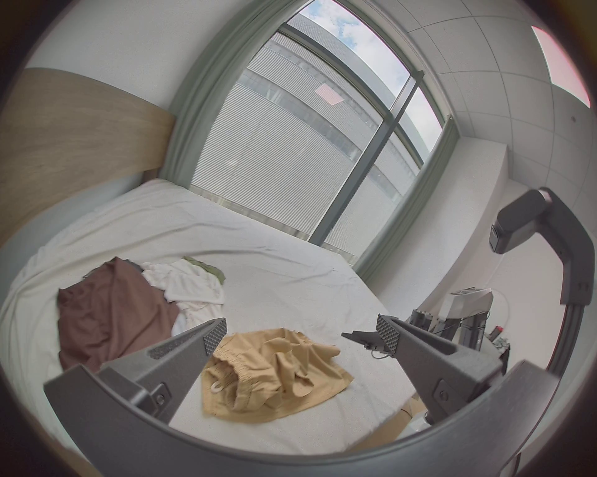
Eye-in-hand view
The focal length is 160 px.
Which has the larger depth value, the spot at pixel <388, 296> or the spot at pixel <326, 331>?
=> The farther one is the spot at pixel <388, 296>.
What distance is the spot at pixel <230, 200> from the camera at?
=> It's roughly 131.9 cm from the lens.
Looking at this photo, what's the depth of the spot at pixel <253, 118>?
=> Somewhere near 108.0 cm.
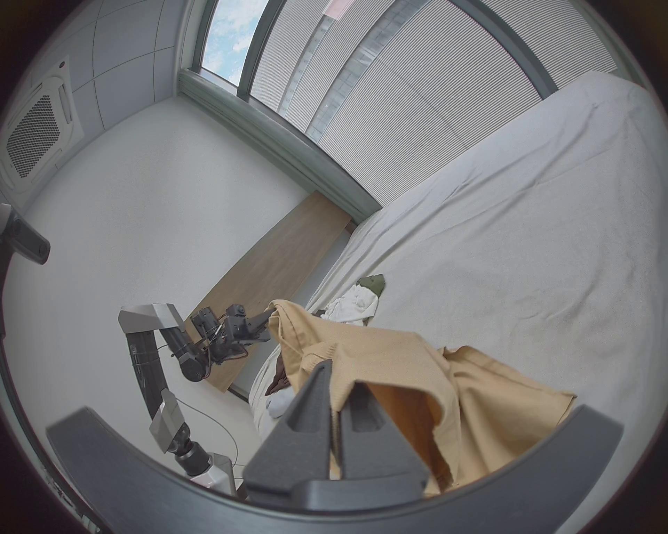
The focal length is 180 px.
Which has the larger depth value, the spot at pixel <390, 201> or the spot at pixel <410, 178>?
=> The farther one is the spot at pixel <390, 201>.
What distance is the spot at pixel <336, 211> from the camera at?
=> It's roughly 144.8 cm from the lens.
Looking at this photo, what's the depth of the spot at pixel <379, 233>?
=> Somewhere near 91.1 cm.
